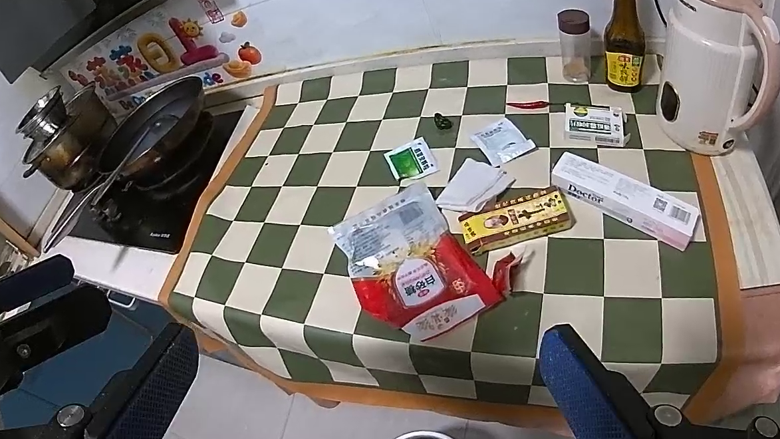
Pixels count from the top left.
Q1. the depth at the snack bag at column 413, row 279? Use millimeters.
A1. Approximately 507 millimeters

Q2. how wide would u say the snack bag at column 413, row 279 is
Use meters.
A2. Approximately 0.145 meters

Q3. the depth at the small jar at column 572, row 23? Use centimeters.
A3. Approximately 54.4 centimeters

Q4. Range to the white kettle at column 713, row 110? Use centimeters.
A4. Approximately 38.5 centimeters

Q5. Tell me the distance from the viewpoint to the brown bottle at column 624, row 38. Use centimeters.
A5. Approximately 50.3 centimeters

